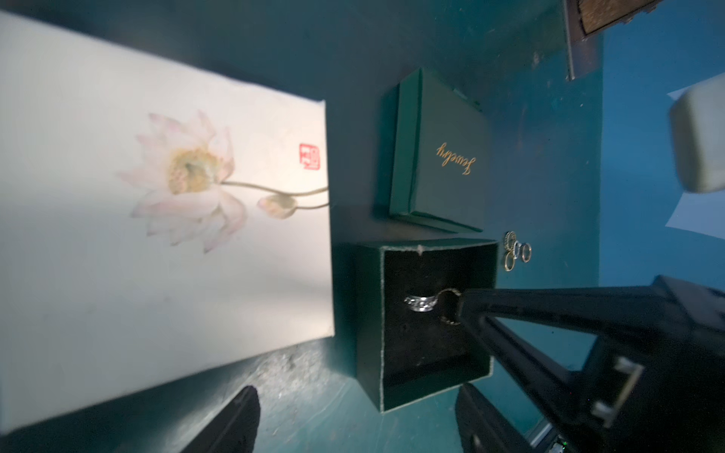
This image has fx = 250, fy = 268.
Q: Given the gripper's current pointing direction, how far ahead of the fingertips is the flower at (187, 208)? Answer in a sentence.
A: Measured along the approach axis, the fingertips are short of the flower at (187, 208) by 1.1 centimetres.
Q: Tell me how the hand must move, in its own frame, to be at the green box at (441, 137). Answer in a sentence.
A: The fingertips will meet the green box at (441, 137) after a gripper-frame move of 5.3 centimetres right, 7.0 centimetres up and 10.8 centimetres forward.
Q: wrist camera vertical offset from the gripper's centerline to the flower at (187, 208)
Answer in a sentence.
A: In gripper coordinates, the vertical delta from the gripper's pointing axis to the flower at (187, 208) is 6.1 centimetres up.
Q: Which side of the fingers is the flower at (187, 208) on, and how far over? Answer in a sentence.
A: Taken left-right from the claw, the flower at (187, 208) is located 5.2 centimetres left.
